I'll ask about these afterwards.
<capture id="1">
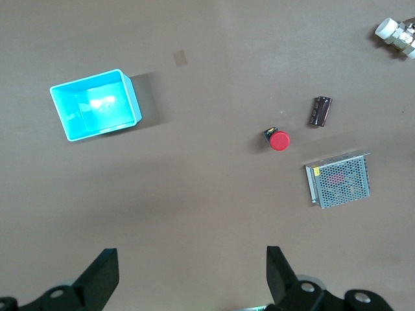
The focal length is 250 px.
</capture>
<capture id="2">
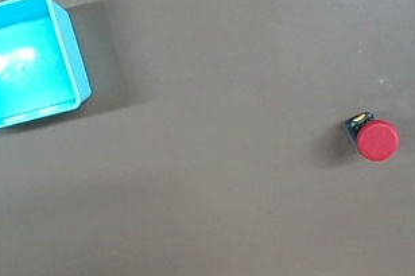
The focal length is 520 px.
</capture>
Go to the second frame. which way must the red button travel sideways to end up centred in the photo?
left
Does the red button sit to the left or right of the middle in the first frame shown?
right
